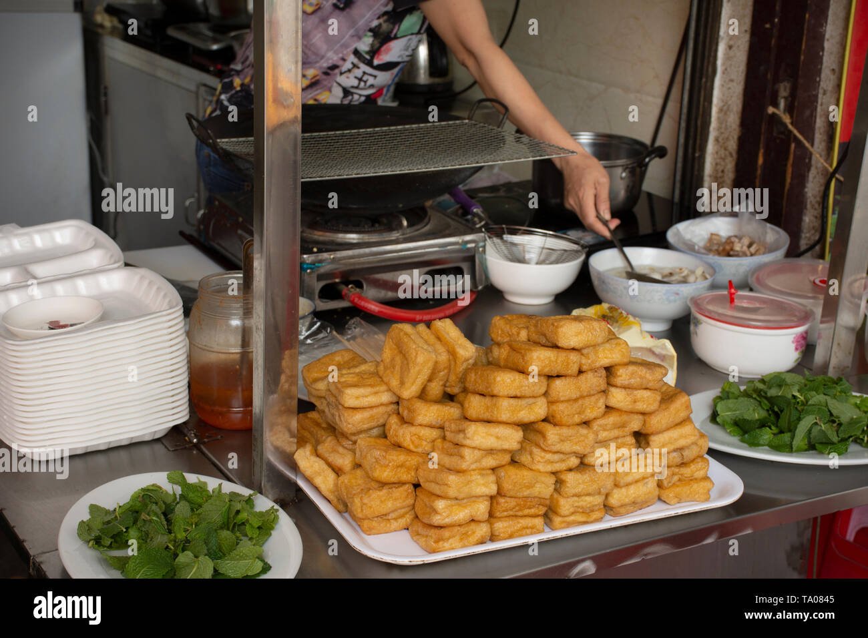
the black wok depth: 1.66 m
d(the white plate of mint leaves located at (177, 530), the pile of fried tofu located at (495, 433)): 0.30 m
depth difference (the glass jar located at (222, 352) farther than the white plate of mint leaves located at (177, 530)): 0.22 m
